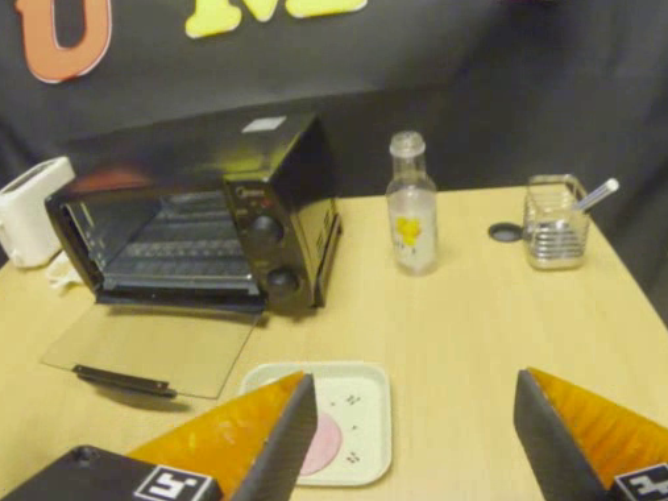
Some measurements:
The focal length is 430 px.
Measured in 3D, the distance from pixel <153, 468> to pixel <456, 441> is 30.7 centimeters.
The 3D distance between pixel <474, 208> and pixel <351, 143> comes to 26.7 centimeters.
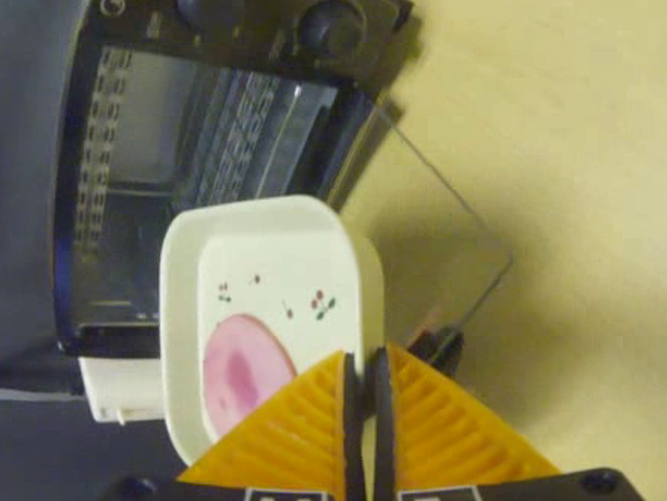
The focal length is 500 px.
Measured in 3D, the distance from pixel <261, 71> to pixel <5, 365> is 98.2 centimeters.
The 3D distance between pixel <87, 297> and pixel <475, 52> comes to 34.3 centimeters.
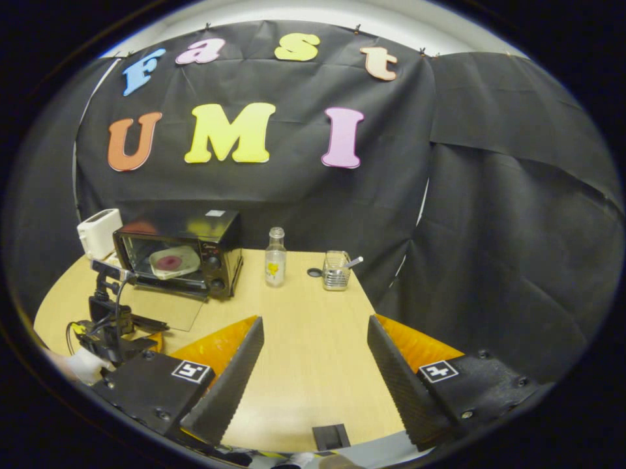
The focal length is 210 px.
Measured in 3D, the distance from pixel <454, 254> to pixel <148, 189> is 128.1 centimeters.
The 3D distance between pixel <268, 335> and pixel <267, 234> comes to 50.6 centimeters.
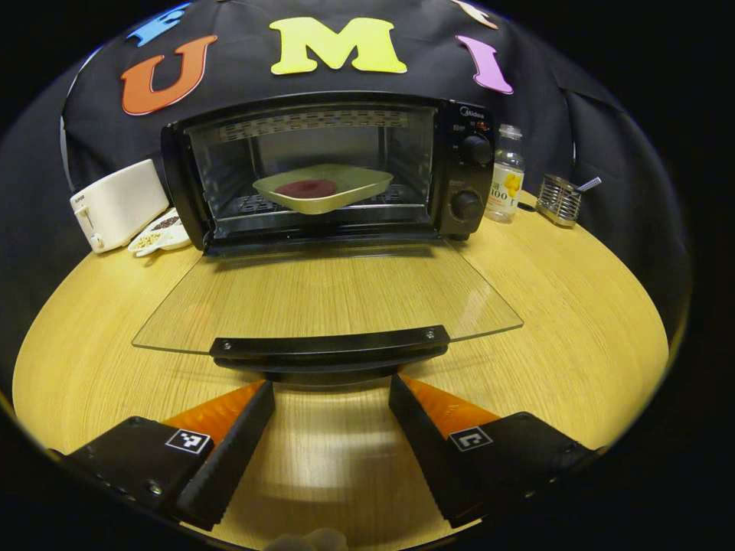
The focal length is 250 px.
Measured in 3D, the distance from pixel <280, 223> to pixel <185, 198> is 10.8 centimeters.
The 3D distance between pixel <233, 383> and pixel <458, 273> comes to 22.4 centimeters.
